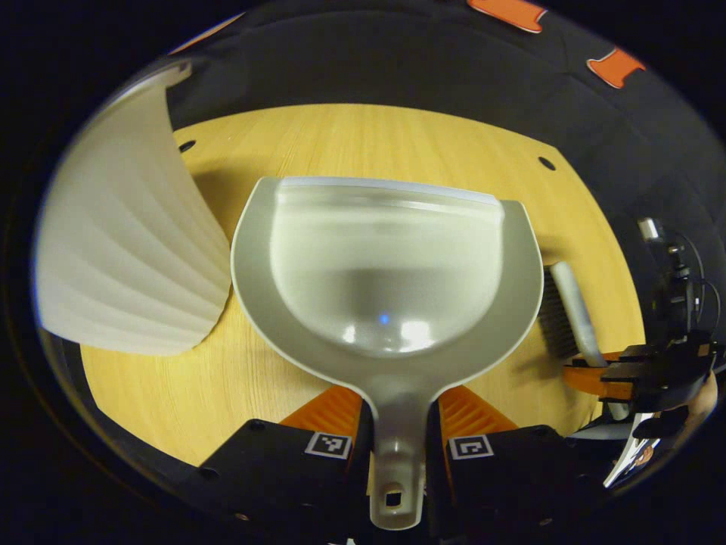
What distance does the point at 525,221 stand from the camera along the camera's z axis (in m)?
0.147

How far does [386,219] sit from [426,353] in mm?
105

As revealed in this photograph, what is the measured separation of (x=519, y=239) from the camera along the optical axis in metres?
0.150

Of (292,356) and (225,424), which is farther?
(225,424)

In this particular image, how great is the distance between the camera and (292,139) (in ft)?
1.149

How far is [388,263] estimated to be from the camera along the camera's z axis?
16.1cm

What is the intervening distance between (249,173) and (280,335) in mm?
312

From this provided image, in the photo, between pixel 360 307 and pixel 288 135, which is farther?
pixel 288 135

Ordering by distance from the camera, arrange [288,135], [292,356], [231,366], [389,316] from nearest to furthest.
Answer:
[292,356] < [389,316] < [231,366] < [288,135]

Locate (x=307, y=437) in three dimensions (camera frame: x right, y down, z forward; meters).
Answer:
(-0.022, 0.065, 0.064)

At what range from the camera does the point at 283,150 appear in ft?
1.108

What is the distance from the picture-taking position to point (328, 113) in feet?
1.288

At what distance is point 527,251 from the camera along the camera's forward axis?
14.1cm

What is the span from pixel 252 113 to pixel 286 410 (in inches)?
24.51

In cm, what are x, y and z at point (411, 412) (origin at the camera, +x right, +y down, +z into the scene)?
(1.9, 7.3, 9.1)

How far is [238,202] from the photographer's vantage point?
29.1 cm

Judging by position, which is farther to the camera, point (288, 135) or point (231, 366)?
point (288, 135)

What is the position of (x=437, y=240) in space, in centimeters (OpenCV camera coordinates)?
(5.2, -2.6, 16.4)

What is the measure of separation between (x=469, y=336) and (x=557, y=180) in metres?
0.514

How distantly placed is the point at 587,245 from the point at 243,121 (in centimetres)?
77.3

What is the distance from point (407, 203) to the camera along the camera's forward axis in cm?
16.3

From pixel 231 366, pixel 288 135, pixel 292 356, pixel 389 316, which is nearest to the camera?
pixel 292 356

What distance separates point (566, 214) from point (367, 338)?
0.472 metres
